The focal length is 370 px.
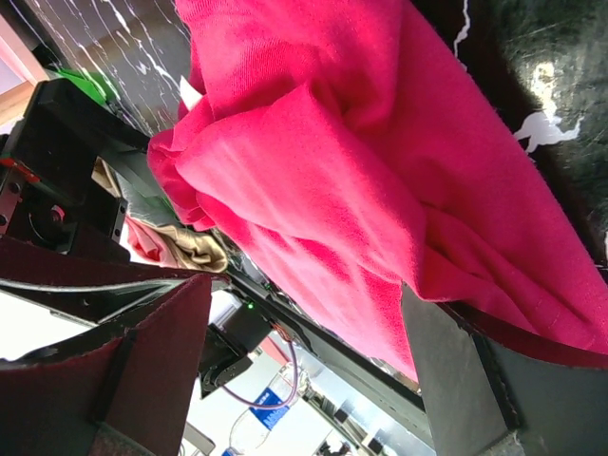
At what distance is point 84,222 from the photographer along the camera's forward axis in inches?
9.20

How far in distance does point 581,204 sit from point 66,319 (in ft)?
0.820

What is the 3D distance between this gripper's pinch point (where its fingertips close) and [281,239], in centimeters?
5.1

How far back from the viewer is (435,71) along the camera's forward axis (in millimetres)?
89

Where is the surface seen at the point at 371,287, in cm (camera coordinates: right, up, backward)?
(2.6, -2.2, -15.1)

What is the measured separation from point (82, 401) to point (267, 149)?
0.271 feet

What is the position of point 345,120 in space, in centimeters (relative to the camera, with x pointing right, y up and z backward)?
(1.0, 3.0, -10.0)

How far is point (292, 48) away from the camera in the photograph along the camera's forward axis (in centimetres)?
10.0

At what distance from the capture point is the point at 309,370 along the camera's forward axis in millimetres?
769

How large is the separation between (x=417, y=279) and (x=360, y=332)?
0.098 meters

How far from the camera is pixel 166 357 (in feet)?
0.338

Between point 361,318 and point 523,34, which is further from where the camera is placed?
point 361,318

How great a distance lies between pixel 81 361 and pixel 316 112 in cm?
7.5

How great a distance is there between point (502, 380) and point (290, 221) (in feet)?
0.303

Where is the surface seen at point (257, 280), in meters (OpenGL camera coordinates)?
(-0.067, -0.065, -0.501)

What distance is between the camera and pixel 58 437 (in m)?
0.062

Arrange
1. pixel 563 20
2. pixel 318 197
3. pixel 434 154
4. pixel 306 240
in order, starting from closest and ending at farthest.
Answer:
pixel 563 20 < pixel 434 154 < pixel 318 197 < pixel 306 240

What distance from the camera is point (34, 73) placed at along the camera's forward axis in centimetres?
42.5

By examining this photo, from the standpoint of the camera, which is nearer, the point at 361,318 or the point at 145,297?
the point at 361,318

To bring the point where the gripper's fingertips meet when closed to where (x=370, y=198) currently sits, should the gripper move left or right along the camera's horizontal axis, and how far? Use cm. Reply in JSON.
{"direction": "right", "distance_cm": 1.9}

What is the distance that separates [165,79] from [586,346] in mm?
248

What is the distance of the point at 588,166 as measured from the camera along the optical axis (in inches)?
3.47

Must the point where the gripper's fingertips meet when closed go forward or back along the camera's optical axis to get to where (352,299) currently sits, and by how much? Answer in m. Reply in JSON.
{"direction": "forward", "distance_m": 0.023}

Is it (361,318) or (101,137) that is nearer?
(361,318)

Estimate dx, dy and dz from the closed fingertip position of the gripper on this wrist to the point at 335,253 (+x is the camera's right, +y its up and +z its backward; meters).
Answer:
(0.014, 0.010, -0.012)

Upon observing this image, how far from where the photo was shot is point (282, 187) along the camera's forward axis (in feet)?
0.426

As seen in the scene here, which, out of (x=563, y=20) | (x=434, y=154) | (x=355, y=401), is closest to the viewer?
(x=563, y=20)
